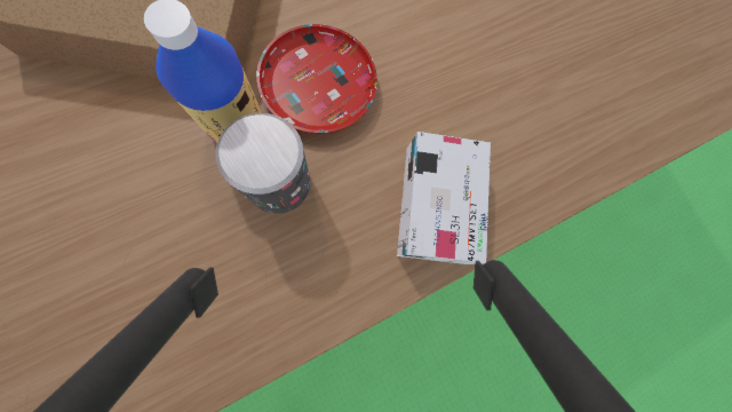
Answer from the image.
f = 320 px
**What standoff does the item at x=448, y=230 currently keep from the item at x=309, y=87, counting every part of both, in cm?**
7 cm

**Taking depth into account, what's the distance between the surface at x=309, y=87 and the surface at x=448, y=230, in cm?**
24 cm

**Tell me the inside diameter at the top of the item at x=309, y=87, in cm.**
14 cm

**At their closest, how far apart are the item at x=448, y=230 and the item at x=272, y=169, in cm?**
11 cm

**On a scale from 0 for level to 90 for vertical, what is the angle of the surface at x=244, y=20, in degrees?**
90 deg

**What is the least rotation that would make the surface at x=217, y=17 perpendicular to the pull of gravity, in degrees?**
0 deg

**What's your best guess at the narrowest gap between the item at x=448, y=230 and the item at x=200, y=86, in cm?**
18 cm

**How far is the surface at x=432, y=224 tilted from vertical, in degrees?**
90 deg

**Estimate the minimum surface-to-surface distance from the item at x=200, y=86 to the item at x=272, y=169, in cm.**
2 cm

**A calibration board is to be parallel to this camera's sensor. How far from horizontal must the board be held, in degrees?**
12 deg

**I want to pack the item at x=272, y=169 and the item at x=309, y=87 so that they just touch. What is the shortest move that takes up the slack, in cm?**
3 cm

